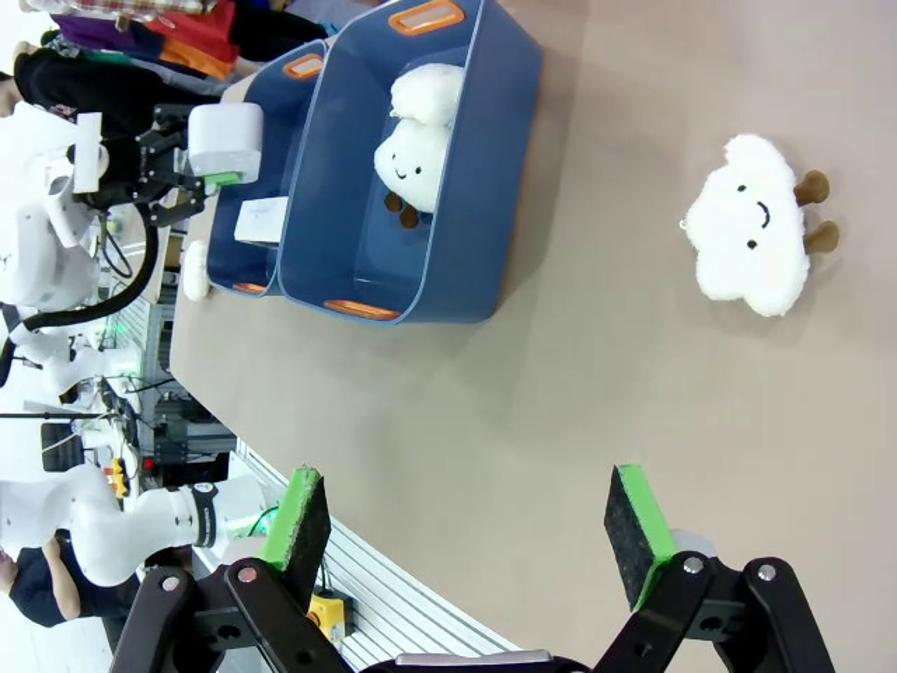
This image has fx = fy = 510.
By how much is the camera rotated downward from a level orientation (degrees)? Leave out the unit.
48

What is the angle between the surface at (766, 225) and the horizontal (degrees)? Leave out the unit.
9

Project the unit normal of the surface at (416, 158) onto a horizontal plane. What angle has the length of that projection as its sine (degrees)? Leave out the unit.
13

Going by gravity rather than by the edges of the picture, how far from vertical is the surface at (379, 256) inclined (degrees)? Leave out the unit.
89

